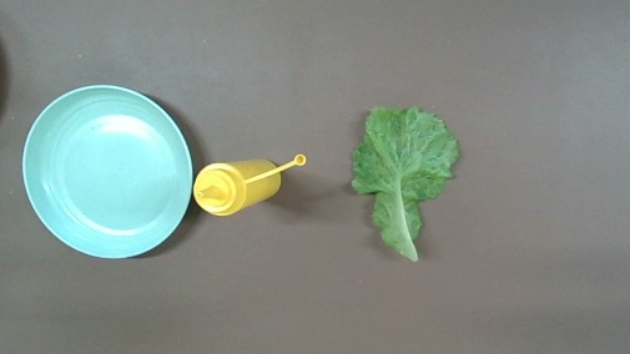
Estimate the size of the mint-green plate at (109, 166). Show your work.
Actual size ≈ 19.7 cm
Edge pixels: (107, 86), (107, 257)
Apparent size = 257 − 86 = 171 px
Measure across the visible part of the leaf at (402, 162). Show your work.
Actual size ≈ 14.0 cm
Edge pixels: (376, 226), (425, 111)
Apparent size = √((425 − 376)² + (226 − 111)²) = 125 px
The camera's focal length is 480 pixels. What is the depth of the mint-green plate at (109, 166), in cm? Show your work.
Depth = focal length × actual size ÷ apparent size = 480 × 19.7 ÷ 171 = 55.3 cm
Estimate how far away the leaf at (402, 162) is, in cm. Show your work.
Depth = focal length × actual size ÷ apparent size = 480 × 14.0 ÷ 125 = 53.8 cm
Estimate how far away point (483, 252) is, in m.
0.570
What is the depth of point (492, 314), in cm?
57.8
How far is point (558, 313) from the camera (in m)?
0.575
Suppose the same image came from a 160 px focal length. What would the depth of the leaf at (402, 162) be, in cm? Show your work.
Depth = focal length × actual size ÷ apparent size = 160 × 14.0 ÷ 125 = 17.9 cm
